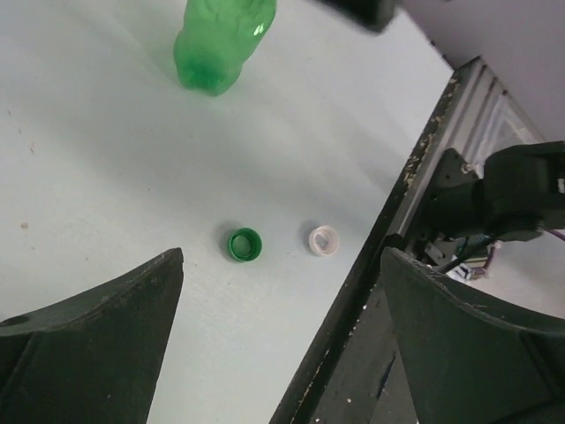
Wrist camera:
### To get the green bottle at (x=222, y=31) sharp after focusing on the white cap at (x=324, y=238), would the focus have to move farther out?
no

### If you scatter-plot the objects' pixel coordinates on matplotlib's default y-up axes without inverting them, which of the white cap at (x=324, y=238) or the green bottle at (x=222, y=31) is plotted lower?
the green bottle

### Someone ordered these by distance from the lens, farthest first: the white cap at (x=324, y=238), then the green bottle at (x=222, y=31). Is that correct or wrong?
correct

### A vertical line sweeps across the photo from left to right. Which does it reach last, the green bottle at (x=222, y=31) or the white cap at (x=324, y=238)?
the white cap

